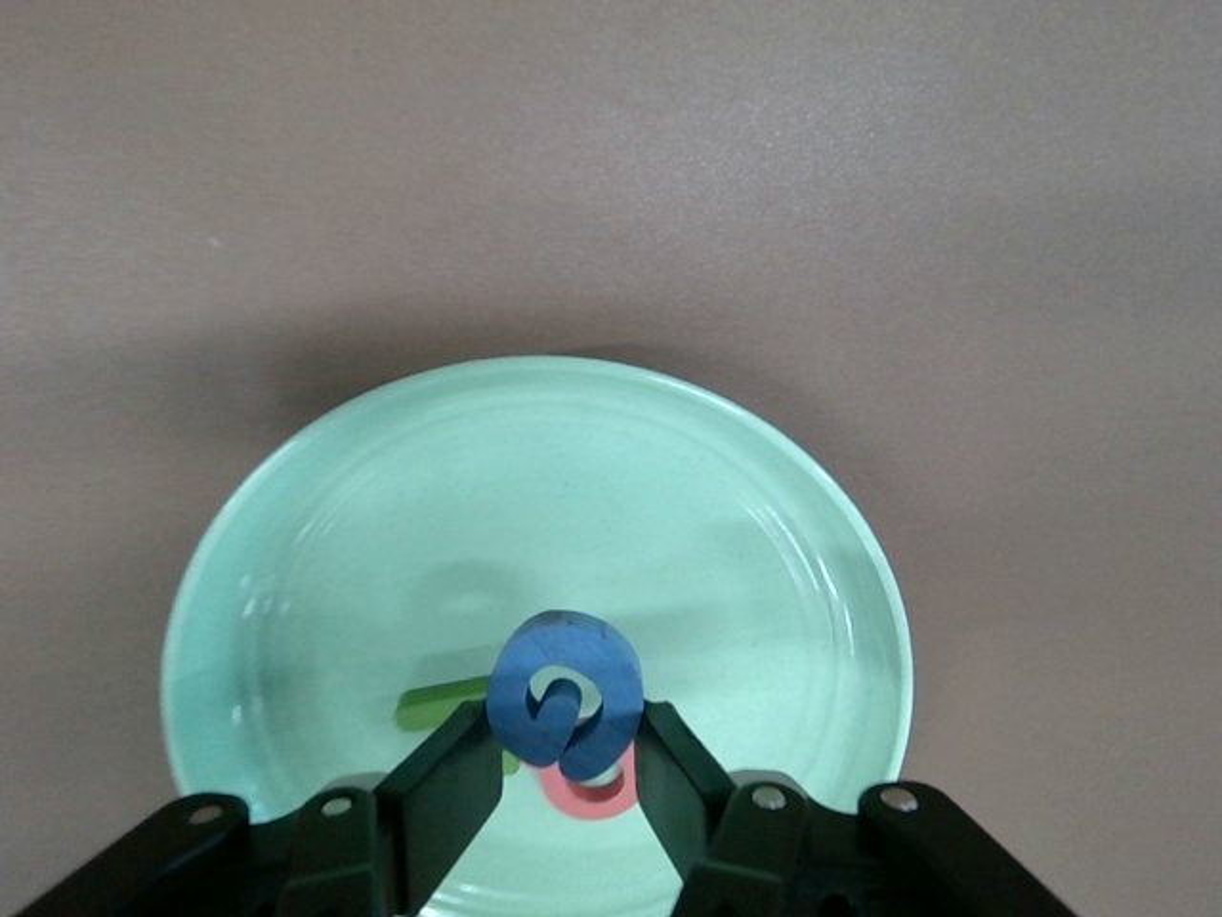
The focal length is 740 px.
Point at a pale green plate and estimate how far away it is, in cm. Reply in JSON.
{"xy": [468, 497], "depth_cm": 19.9}
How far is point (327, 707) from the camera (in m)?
0.213
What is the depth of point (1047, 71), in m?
0.183
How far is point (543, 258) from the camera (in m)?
0.189
